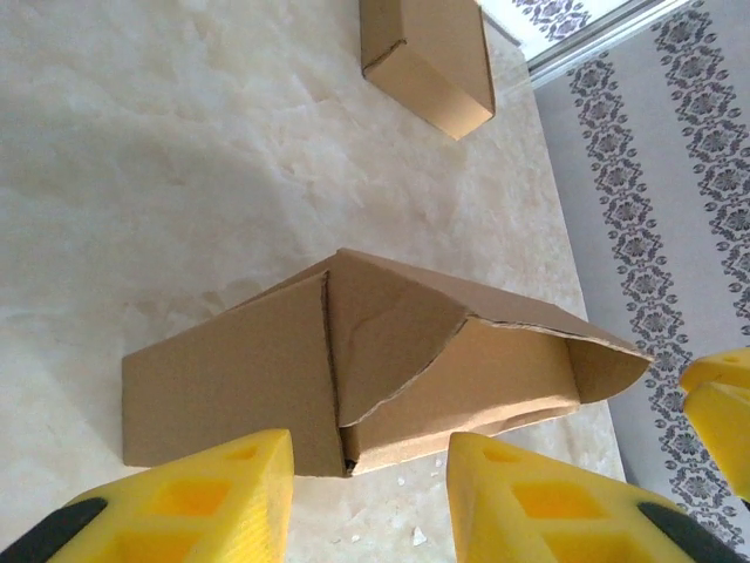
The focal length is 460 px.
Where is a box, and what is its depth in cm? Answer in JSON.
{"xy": [376, 357], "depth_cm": 11.3}
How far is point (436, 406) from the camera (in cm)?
13.9
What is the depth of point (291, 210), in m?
0.32
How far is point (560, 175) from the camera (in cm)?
80.4
